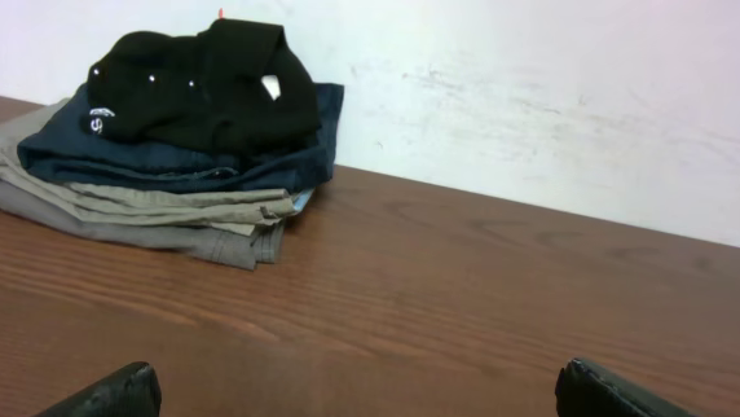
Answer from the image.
Operator: tool tip to the dark cloth at 180,88, in tool frame
Round it. Use a full sentence.
Robot: The move that takes the tool tip to the dark cloth at 180,88, in its own frame, is 17 centimeters left, 2 centimeters up and 35 centimeters forward.
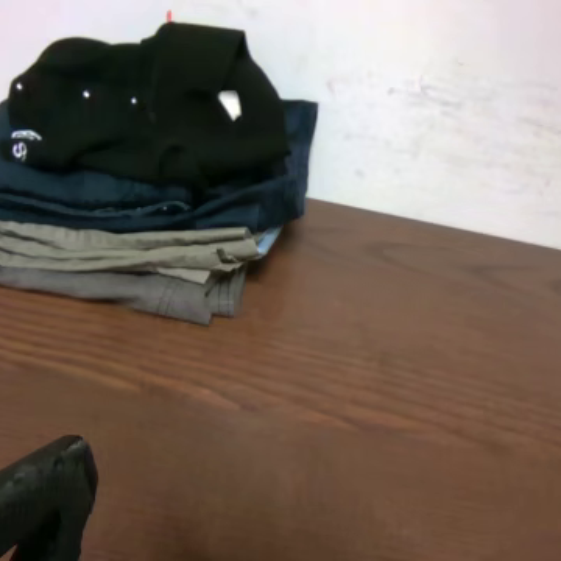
Operator: tool tip to the dark cloth at 120,106, in tool frame
Round it. Use a full sentence.
Robot: The move that takes the tool tip to the dark cloth at 120,106, in its own frame, is 17 centimeters left, 2 centimeters up and 35 centimeters forward.
